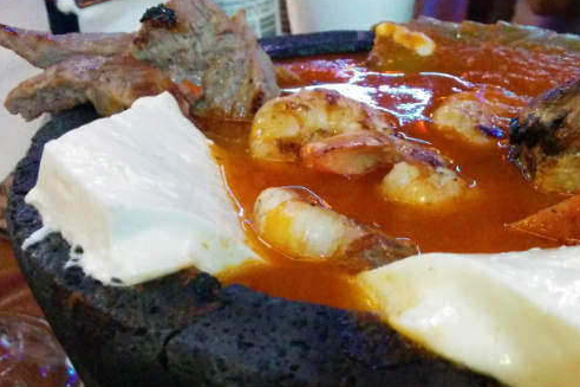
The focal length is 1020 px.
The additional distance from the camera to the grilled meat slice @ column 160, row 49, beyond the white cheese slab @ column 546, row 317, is 10 centimeters.
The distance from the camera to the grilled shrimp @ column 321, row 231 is 26 centimeters.
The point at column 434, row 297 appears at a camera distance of 23 centimeters.
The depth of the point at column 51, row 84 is 31 centimeters.
